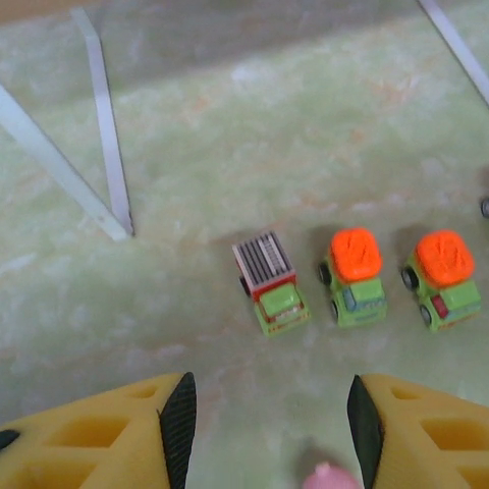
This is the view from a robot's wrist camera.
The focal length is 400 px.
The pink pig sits 4.9 in from the gripper's fingertips.
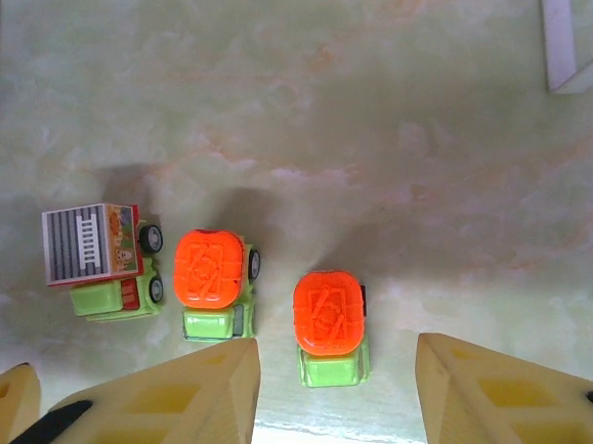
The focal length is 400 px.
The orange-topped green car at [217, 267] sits 2.7 in from the gripper's fingertips.
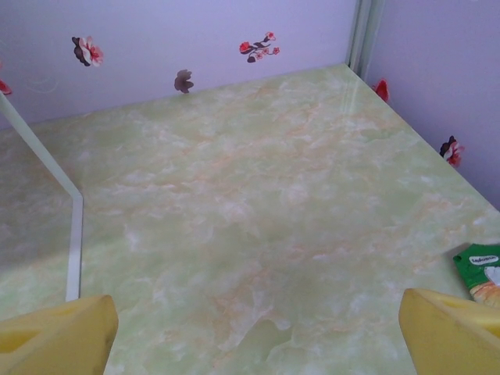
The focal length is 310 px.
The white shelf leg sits 12.0 in from the gripper's fingertips.
